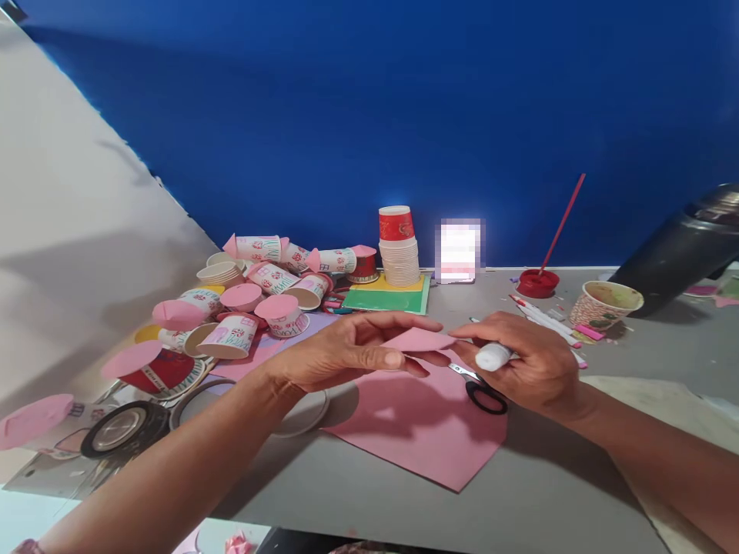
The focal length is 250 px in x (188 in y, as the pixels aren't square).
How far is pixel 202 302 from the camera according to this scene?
0.395 meters

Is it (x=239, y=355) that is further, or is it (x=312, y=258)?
(x=312, y=258)

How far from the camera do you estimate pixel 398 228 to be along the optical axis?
0.419m

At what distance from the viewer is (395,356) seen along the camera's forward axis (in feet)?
0.581

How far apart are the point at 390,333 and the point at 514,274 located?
39.3 centimetres

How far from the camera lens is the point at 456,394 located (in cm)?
30.4

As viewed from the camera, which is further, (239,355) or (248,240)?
(248,240)

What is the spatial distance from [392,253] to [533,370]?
33.7cm

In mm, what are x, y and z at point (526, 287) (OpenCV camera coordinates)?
(290, 25, 438)

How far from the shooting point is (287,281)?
0.445 metres

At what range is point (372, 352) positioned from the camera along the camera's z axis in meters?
0.185

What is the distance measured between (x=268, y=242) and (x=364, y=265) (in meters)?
0.182

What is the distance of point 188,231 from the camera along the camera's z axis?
0.514 metres

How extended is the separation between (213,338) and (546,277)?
1.865ft

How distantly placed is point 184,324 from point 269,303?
0.117m

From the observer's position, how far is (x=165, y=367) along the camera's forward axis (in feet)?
1.094

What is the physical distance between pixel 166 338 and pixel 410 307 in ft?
1.358

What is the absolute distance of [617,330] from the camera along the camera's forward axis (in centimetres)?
35.6

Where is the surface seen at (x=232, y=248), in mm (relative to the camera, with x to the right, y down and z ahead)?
(-228, -63, 428)

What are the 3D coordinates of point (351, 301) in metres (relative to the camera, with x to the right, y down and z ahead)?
(-0.035, 0.065, 0.481)
